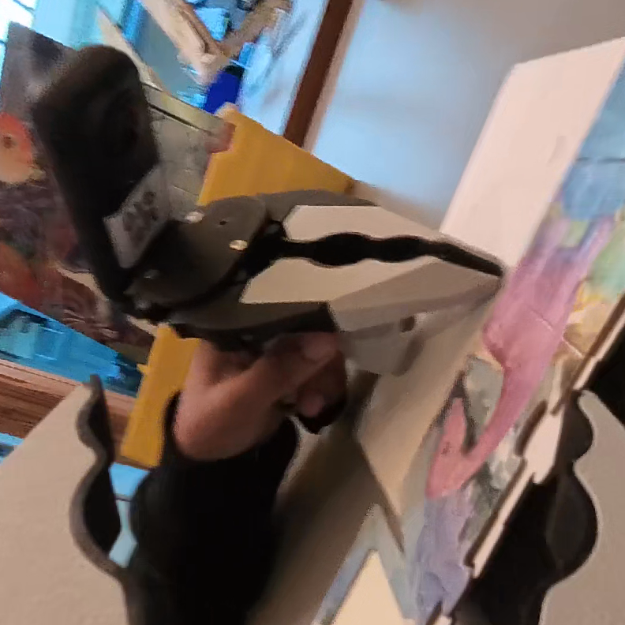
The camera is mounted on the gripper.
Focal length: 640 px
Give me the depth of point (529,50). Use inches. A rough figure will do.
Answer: Somewhere near 12 inches.
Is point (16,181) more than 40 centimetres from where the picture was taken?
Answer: Yes
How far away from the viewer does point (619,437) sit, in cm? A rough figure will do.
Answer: Roughly 11 centimetres.
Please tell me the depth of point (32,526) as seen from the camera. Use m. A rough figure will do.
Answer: Maybe 0.09 metres.
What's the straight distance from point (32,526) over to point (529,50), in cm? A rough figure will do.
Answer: Roughly 29 centimetres in a straight line.
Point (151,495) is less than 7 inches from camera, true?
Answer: No
